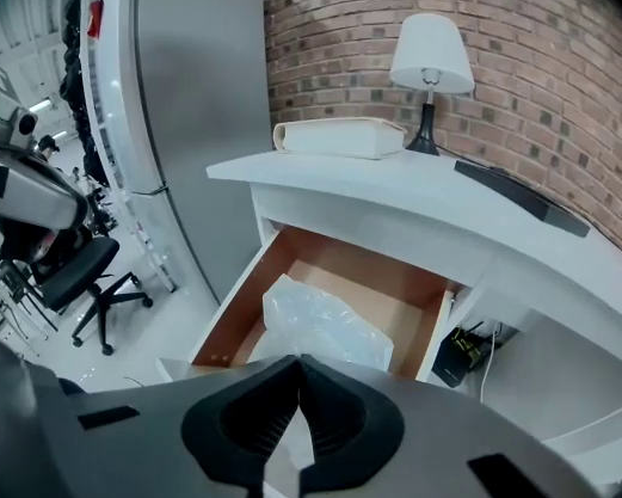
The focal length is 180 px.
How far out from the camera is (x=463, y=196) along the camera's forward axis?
117mm

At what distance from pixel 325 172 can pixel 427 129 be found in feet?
1.514

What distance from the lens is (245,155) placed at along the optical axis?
2.108 ft

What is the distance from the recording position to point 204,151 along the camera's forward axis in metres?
0.498

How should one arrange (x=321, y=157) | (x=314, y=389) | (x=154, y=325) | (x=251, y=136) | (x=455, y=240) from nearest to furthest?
(x=314, y=389)
(x=455, y=240)
(x=321, y=157)
(x=251, y=136)
(x=154, y=325)

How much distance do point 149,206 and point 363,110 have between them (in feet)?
2.546

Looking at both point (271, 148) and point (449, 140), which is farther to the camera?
point (271, 148)

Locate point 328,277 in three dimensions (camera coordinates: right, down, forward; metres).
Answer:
(0.036, 0.057, 0.355)

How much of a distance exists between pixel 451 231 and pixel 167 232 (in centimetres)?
69.9

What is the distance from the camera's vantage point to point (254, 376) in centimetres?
7.3

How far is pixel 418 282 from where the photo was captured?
0.242 meters

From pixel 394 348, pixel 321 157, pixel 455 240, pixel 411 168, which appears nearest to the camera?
pixel 455 240

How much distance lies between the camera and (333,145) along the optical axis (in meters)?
0.212

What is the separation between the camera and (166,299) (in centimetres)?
87.2

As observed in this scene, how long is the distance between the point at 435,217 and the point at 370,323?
0.247 metres

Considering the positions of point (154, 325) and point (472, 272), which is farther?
point (154, 325)

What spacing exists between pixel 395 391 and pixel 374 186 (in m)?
0.116

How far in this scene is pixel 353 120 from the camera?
18.6 centimetres

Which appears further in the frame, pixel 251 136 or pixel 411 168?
pixel 251 136

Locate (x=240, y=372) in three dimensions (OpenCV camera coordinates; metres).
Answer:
(-0.036, 0.062, 0.077)

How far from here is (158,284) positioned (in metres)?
0.956

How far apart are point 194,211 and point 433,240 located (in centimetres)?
63.6

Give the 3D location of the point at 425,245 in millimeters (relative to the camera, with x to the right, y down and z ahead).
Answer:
(107, -5, 155)
